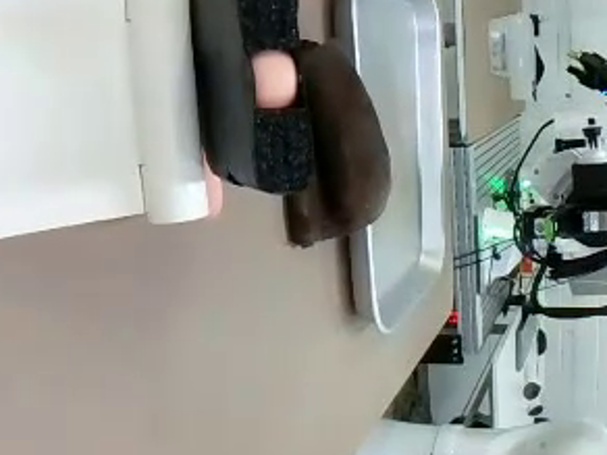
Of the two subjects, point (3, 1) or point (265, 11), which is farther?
point (3, 1)

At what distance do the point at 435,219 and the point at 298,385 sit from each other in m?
0.41

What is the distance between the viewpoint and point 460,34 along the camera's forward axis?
6.438 feet

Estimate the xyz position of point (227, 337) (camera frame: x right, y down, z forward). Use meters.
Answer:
(-0.052, 0.074, 0.508)

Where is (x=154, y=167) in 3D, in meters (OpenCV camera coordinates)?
(-0.060, -0.025, 0.302)

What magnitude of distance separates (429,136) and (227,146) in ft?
2.22

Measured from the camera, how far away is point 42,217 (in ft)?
0.99

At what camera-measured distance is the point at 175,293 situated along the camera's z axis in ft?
1.48

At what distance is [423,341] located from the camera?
0.95 m

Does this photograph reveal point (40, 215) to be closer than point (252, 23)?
No

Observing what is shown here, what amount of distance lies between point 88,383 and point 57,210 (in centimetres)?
11.2

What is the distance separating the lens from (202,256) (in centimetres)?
48.0

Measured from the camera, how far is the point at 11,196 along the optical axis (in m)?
0.30

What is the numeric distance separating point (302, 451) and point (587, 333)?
3.35 m

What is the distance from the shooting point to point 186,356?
460 mm

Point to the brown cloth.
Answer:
[339,148]

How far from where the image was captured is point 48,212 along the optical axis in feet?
0.99

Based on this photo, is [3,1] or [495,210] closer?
[3,1]
